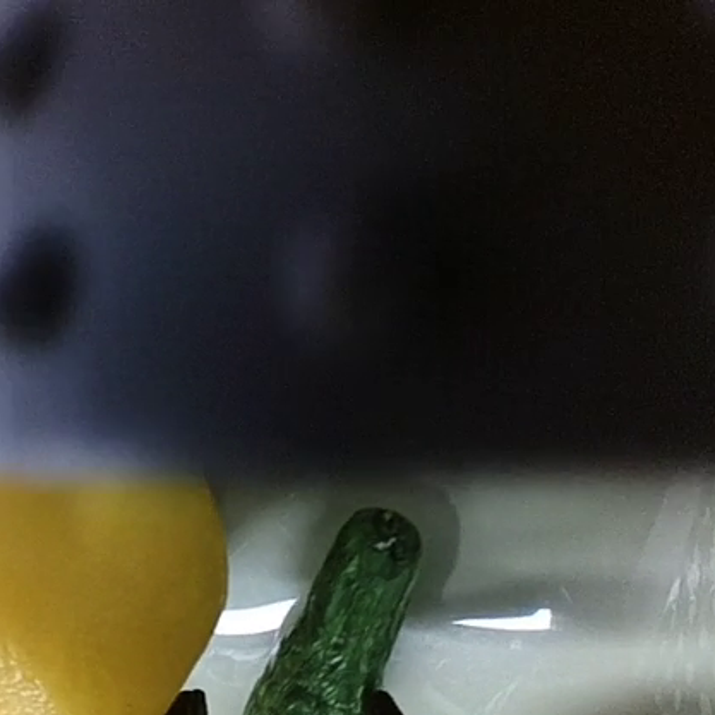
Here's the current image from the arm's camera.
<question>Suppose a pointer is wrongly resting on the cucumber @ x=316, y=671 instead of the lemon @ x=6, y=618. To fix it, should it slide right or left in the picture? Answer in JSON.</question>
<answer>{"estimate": "left"}</answer>
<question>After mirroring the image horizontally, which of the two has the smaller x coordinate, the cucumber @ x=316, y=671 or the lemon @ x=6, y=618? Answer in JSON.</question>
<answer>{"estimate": "the cucumber"}</answer>
